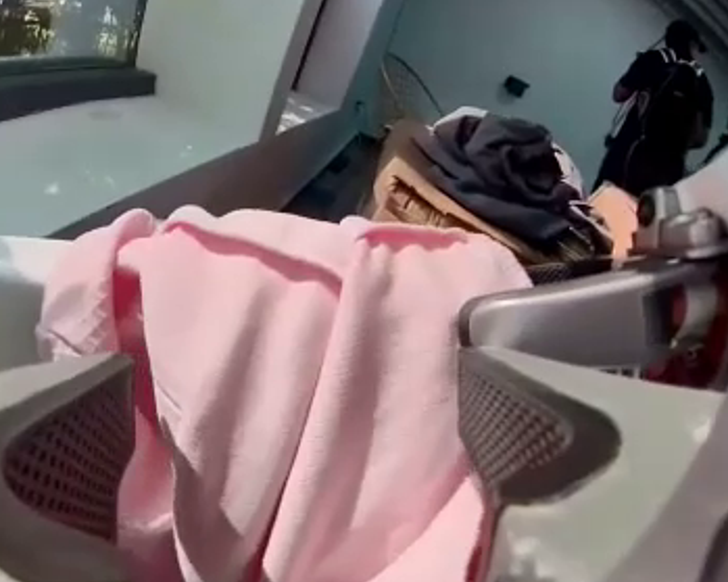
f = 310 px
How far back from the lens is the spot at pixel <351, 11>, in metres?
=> Maybe 0.95 m.
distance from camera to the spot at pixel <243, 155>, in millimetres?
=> I'd say 508 mm.
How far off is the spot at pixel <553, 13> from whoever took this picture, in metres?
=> Somewhere near 1.83 m.
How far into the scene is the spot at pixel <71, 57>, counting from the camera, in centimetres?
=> 33 cm or so.
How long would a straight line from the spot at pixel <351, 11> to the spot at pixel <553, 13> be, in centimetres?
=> approx 220 cm
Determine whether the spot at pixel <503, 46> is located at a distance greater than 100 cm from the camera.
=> yes
